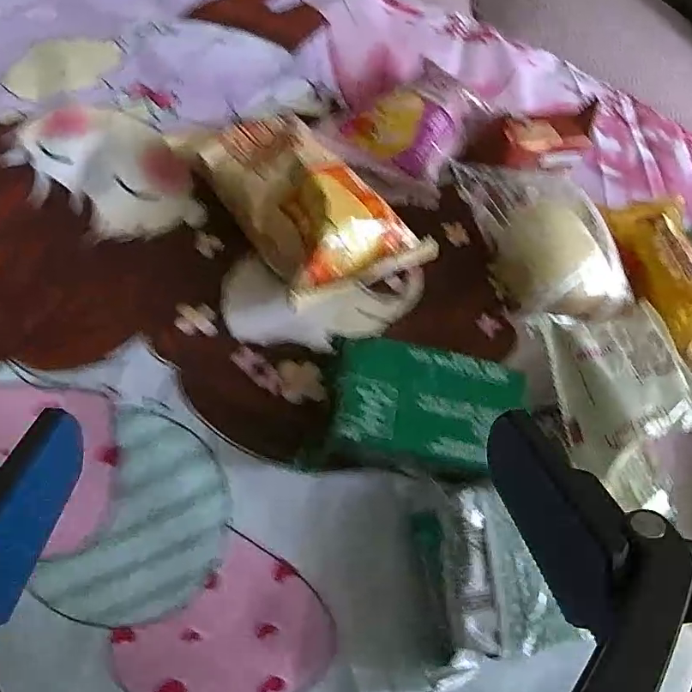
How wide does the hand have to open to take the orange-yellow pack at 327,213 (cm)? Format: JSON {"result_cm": 4.9}
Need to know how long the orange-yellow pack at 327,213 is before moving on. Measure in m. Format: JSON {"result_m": 0.085}
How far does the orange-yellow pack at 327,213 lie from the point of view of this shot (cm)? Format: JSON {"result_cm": 18.2}
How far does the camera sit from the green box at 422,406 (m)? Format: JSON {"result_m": 0.161}
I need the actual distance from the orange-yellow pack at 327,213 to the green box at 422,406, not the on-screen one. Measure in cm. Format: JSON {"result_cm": 7.3}
